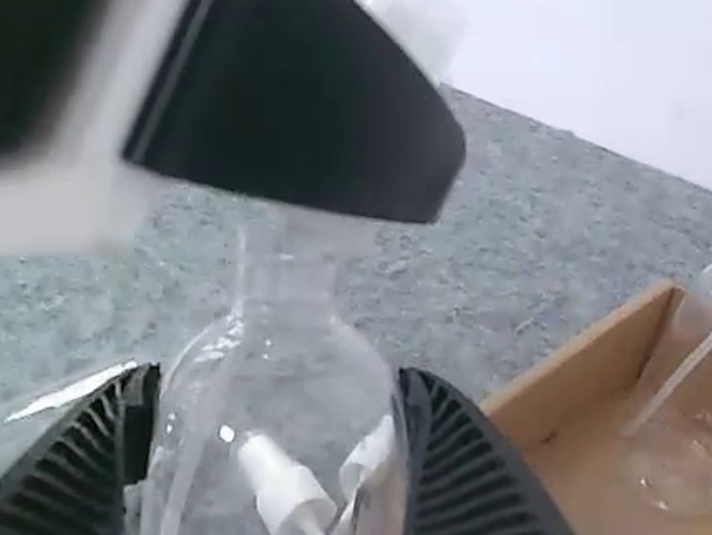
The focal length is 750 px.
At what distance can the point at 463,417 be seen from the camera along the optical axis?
0.111 meters

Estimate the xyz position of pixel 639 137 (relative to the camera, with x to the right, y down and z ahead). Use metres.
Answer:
(0.170, -0.079, 0.459)

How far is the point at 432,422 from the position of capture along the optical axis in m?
0.111

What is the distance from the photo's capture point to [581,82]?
46.2cm

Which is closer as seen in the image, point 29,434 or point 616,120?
point 29,434

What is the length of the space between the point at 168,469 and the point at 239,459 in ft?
0.042

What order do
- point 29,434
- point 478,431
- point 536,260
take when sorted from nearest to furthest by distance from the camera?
point 478,431 < point 29,434 < point 536,260

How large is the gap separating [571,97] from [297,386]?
0.388 metres

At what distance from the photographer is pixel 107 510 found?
9.4 centimetres

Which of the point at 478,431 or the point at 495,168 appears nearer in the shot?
the point at 478,431

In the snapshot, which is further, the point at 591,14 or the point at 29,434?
the point at 591,14

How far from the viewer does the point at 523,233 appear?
0.388 m

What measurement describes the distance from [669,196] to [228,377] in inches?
14.17

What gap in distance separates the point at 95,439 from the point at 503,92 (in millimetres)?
436

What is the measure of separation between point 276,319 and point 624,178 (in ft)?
1.156

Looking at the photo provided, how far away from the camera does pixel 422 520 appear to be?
0.308 feet

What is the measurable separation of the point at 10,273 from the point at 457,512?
28.0cm

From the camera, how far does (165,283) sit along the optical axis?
323 millimetres

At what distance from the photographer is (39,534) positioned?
87mm

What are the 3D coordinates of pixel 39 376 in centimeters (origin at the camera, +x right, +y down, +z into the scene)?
(-12.1, 4.2, 28.2)

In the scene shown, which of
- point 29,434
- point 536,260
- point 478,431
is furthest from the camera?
point 536,260

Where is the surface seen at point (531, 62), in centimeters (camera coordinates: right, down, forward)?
(11.0, -12.9, 47.4)

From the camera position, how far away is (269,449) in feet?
0.433
